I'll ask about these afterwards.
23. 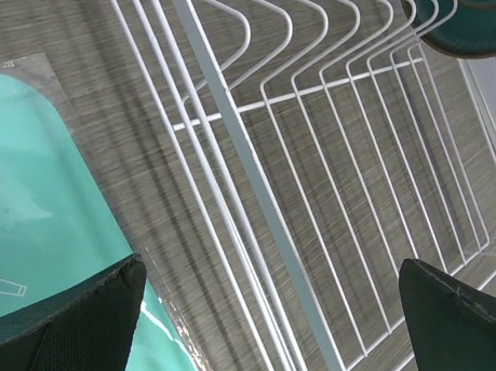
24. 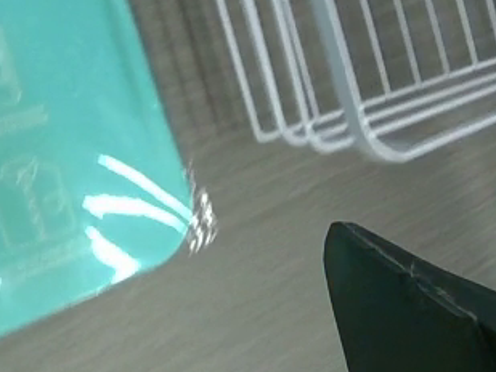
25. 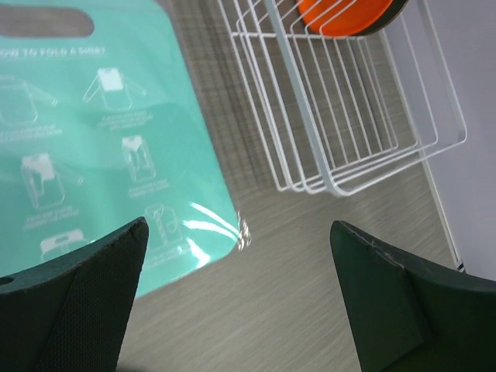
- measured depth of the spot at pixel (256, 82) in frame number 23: 32.3 cm
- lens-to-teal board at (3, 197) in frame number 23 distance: 22.6 cm
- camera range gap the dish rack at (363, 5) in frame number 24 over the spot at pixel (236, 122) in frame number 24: 6.0 cm
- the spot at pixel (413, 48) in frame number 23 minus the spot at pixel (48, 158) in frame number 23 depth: 19.0 cm
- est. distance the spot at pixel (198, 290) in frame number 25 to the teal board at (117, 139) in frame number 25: 17.0 cm
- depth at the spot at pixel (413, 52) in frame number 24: 45.0 cm
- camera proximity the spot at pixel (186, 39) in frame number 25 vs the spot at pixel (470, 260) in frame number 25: the spot at pixel (186, 39) in frame number 25
